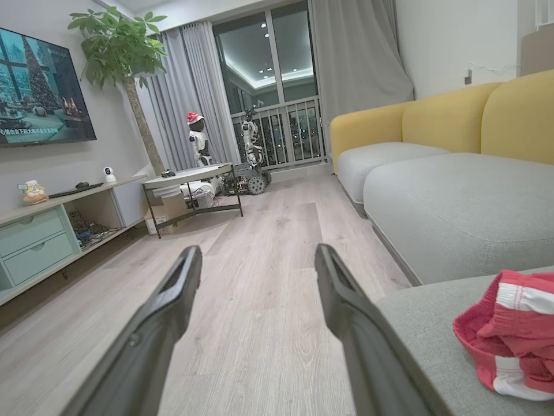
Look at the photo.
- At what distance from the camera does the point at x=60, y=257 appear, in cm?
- 150.8 centimetres.
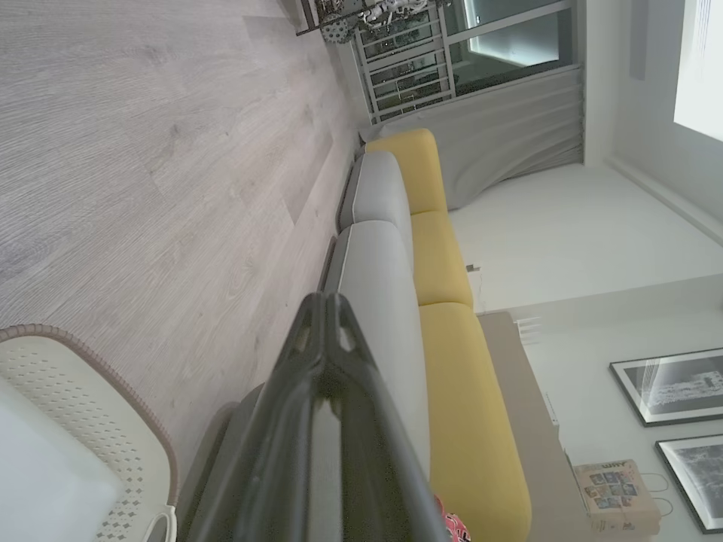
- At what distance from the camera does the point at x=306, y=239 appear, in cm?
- 149.8 centimetres.
